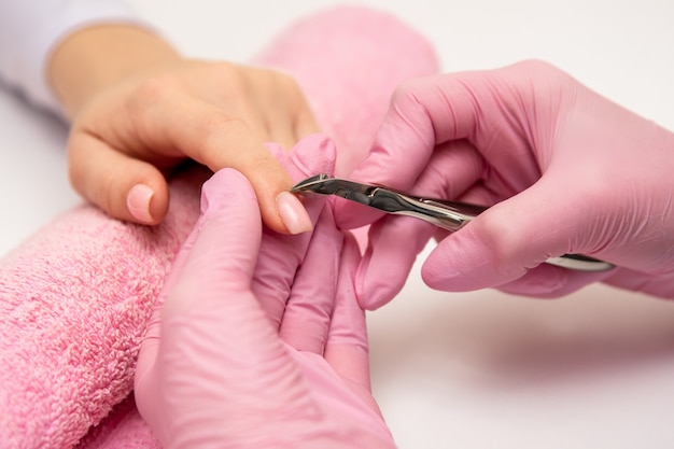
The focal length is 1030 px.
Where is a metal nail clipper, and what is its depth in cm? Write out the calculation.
Pixel: (423, 210)
Opposite edges: (297, 184), (611, 265)
Size in the image = √((611 - 297)² + (265 - 184)²) = 324 px
True size ≈ 10.5 cm
Depth = focal length · true size / size in the image = 1030 · 10.5 / 324 = 33.4 cm
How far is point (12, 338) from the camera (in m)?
0.31
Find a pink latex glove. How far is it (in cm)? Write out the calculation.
Pixel: (248, 348)
Opposite edges: (218, 173), (284, 445)
Size in the image = √((284 - 218)² + (445 - 173)²) = 280 px
True size ≈ 8.0 cm
Depth = focal length · true size / size in the image = 1030 · 8.0 / 280 = 29.4 cm
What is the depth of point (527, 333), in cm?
39.2
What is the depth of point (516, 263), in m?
0.34
